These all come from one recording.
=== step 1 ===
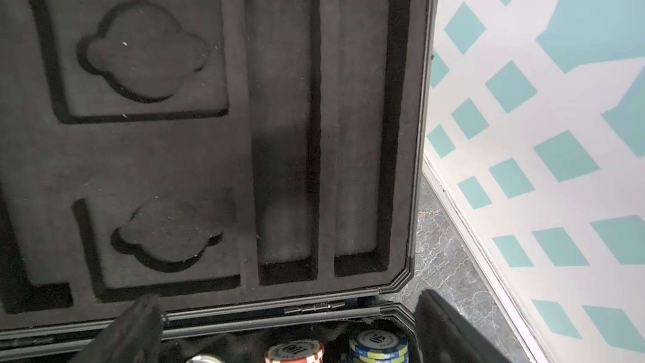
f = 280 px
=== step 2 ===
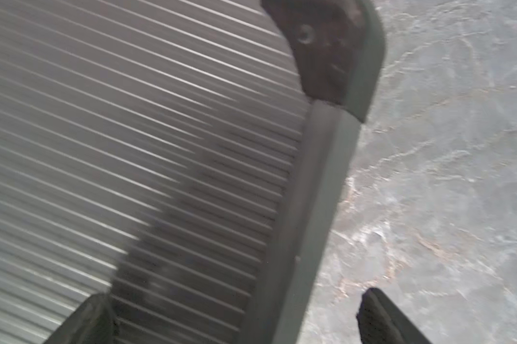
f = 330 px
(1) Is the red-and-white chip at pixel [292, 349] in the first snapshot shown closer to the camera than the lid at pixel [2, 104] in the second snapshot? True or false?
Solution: False
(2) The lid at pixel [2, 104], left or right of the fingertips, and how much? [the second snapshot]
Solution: Left by 0.078 m
